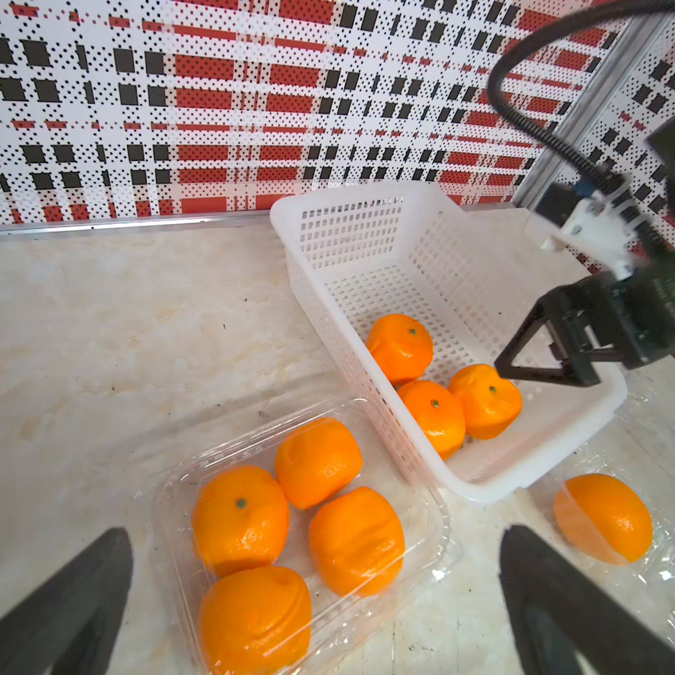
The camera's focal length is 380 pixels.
How much should the end effector move right or left, up or down, and forward or back to get to the container located at (348, 617) (m)? Answer: Right: 0.027 meters; down: 0.236 meters; forward: 0.111 meters
Would you say the small round bright-orange fruit located at (243, 509) is less than 0.46 meters from the gripper's fingertips? Answer: Yes
Measured only along the gripper's pointing direction, how far away from the fingertips is the orange located at (355, 528) (m)? Answer: 0.133 meters
how much to nudge the hand left or right for the orange located at (355, 528)
Measure in m. Answer: Right: 0.031 meters
